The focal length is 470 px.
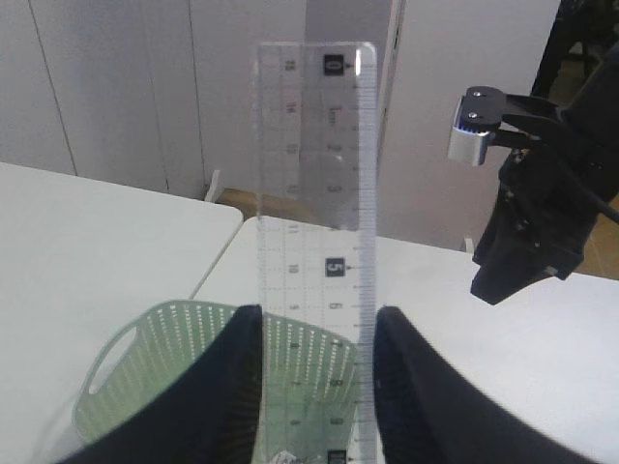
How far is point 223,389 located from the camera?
81mm

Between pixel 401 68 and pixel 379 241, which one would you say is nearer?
pixel 379 241

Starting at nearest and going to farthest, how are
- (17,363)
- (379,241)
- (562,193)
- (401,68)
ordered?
(562,193) < (17,363) < (379,241) < (401,68)

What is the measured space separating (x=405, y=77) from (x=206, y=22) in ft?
2.735

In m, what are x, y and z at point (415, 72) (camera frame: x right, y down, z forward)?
(0.323, -0.443, 1.463)

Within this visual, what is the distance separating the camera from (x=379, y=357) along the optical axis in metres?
0.106

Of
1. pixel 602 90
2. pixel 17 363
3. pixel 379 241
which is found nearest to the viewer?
pixel 602 90

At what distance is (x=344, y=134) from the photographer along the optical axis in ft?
0.373

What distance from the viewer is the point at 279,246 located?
11.6 cm

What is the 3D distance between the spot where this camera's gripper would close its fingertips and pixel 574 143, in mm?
252

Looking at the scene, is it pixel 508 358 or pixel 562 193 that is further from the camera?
pixel 508 358

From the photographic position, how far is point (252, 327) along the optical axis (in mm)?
104

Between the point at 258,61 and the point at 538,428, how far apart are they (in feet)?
1.646

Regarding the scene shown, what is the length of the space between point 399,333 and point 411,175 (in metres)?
1.608

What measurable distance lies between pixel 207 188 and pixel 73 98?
1032 mm

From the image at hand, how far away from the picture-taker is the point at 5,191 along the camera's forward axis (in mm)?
794

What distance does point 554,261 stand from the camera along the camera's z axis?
12.10 inches

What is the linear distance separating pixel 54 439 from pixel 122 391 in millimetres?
83

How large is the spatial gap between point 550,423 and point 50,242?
26.37 inches

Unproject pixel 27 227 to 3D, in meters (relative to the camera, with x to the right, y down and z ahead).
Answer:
(-0.421, 0.016, 0.717)

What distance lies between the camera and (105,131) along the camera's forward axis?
1.526m

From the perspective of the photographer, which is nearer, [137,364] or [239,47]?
[137,364]

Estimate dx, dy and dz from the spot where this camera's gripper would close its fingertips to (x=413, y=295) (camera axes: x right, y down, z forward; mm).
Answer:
(134, 72, 505)

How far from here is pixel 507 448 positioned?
64mm

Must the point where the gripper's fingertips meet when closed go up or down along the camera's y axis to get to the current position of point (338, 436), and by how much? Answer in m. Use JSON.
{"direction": "down", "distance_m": 0.023}

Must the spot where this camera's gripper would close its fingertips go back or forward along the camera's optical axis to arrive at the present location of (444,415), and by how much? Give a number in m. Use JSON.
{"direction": "back", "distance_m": 0.048}

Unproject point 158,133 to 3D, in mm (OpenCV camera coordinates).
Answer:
(-598, -326, 1882)
